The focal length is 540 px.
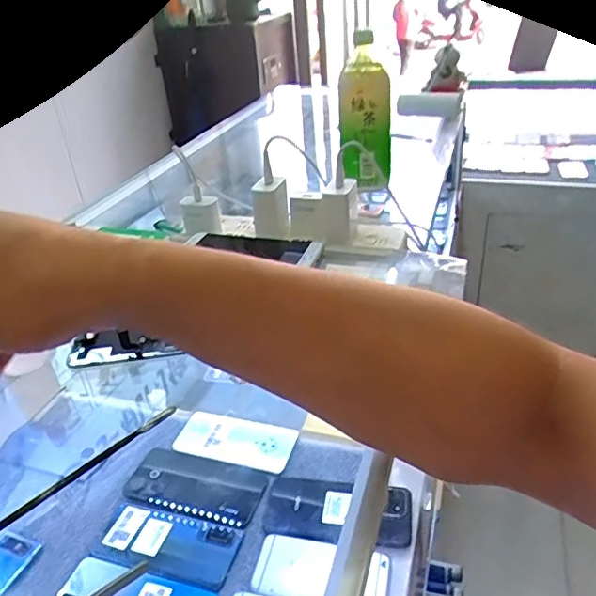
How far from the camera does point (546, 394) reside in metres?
0.29

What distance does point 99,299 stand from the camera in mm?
258

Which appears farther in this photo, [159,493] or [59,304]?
[159,493]

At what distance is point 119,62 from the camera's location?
2074 millimetres

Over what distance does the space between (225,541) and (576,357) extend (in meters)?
0.44

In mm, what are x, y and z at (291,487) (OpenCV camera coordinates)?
(-7, 222, 636)

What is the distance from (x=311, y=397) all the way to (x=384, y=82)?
52.3 centimetres

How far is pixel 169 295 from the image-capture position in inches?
10.37

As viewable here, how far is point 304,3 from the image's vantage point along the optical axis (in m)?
2.39

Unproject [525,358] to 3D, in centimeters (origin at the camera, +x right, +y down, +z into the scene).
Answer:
(12.3, 3.3, 29.5)

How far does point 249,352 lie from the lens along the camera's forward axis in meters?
0.28

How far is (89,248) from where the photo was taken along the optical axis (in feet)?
0.85

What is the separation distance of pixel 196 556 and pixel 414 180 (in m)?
0.78

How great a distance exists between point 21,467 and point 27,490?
1.76 inches

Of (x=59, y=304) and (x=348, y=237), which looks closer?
(x=59, y=304)

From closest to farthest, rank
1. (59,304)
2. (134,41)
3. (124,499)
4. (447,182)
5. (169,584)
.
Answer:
(59,304)
(169,584)
(124,499)
(447,182)
(134,41)

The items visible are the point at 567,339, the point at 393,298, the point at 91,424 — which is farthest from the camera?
the point at 567,339

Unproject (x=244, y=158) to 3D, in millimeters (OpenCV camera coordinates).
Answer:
(-272, -714, 2777)

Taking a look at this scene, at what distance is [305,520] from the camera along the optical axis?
60.0cm

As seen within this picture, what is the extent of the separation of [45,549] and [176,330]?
0.46m

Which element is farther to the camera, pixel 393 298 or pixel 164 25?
pixel 164 25

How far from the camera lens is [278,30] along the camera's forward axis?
230.5 cm

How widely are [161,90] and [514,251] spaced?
160.1cm
